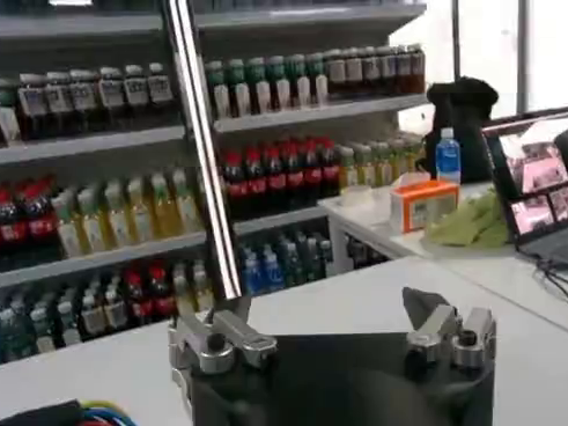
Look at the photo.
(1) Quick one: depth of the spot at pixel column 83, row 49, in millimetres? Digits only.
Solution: 1441
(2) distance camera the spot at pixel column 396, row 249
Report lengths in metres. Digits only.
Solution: 0.809
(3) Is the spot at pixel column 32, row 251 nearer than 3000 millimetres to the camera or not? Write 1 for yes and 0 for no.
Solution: 1
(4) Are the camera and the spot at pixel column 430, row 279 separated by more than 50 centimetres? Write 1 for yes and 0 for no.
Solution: 1
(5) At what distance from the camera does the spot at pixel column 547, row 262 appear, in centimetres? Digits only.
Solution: 58.2
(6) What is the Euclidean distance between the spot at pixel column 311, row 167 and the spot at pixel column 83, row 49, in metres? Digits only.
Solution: 0.916
